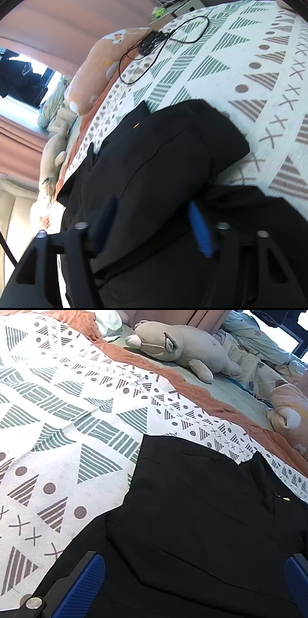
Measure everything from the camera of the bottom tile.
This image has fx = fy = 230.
**Depth to the large black collared garment at (205, 536), please. Roughly is fine.**
26 cm.

**Is it the case that the spot at (155, 607) is closer to the camera than the grey plush animal at (183, 348)? True or false?**
True.

**In this picture, how far from the camera is the spot at (120, 350)? Roughly is fine.**
74 cm.

**How far off is the spot at (107, 441) from whoever took this picture? Roughly is fine.**
35 cm.

**The spot at (137, 544) or the spot at (147, 363), farther from camera?**
The spot at (147, 363).

**Determine whether the spot at (280, 474) is positioned farther from the camera than the spot at (263, 569). True or false?**
True.

